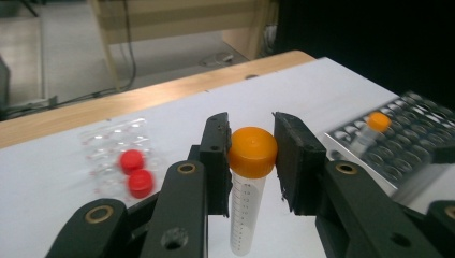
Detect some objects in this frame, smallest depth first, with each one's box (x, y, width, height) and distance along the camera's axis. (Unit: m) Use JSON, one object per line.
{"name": "red cap", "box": [128, 169, 27, 30], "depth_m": 0.177}
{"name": "red cap", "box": [119, 149, 26, 26], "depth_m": 0.190}
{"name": "clear plastic tray", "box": [79, 118, 83, 85], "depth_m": 0.273}

